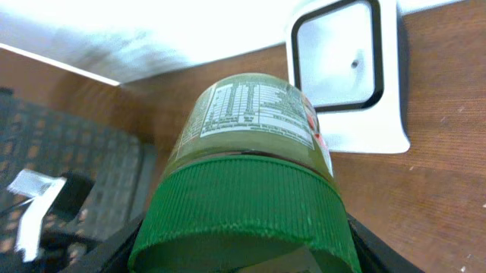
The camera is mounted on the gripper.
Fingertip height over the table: 17.8 centimetres.
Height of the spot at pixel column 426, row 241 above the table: 0.0 centimetres.
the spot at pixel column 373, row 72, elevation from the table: 7.4 centimetres.
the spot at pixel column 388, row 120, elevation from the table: 6.1 centimetres.
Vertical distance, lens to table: 25.0 centimetres.
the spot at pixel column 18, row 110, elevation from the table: 23.7 centimetres.
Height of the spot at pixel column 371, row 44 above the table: 8.1 centimetres.
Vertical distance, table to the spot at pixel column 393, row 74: 7.3 centimetres.
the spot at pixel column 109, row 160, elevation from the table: 9.2 centimetres.
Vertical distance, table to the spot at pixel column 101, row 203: 8.5 centimetres.
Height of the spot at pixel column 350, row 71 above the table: 7.6 centimetres.
